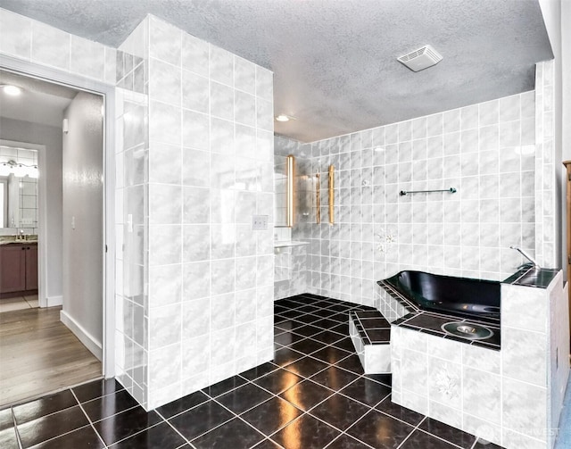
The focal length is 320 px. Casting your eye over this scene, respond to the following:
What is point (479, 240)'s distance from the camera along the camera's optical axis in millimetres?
3229

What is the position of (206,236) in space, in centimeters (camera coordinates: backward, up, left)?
(-215, -8, 53)

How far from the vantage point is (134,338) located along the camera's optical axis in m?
2.03

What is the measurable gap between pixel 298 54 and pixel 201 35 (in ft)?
2.18

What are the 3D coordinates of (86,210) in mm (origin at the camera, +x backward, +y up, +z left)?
(-2980, 133, 1863)

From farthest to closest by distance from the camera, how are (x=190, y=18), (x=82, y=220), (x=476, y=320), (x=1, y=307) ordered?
1. (x=1, y=307)
2. (x=82, y=220)
3. (x=476, y=320)
4. (x=190, y=18)

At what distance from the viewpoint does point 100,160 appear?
2633mm

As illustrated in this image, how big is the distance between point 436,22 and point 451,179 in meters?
1.94

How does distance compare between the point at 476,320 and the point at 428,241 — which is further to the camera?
the point at 428,241

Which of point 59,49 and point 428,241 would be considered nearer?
point 59,49

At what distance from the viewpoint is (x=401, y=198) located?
3.83 m

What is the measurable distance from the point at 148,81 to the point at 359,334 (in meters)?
2.40

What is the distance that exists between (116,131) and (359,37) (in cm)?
175

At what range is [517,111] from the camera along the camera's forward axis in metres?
3.02

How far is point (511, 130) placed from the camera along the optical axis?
305cm

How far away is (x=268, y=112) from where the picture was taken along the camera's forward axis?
255 cm

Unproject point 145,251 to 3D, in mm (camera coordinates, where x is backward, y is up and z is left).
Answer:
(-1893, -159, 828)

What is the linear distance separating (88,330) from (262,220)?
1.89 m

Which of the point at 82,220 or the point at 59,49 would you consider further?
the point at 82,220

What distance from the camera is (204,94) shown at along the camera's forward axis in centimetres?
214

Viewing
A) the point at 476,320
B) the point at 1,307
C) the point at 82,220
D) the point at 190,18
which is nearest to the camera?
the point at 190,18

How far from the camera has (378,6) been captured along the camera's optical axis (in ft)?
5.63

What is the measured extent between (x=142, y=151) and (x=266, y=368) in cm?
178
